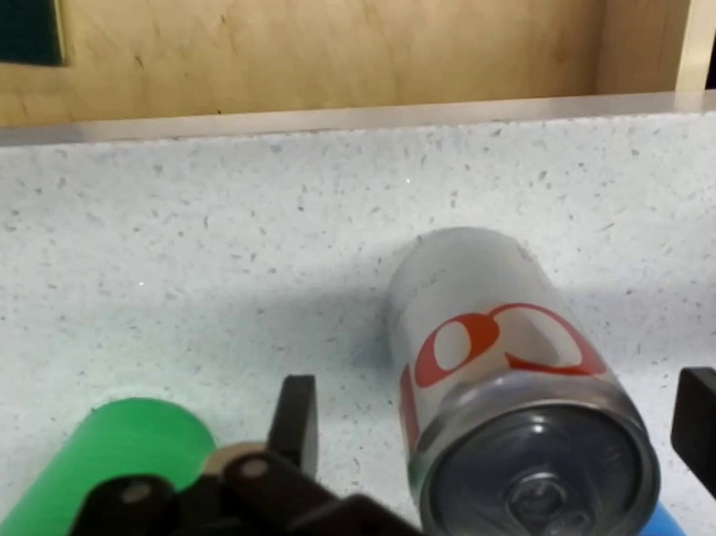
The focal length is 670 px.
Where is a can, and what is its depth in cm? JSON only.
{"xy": [530, 454], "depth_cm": 15.0}
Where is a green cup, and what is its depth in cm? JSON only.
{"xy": [139, 437], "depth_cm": 23.9}
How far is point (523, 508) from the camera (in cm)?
15.6
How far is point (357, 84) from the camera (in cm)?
35.5
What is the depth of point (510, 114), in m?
0.224
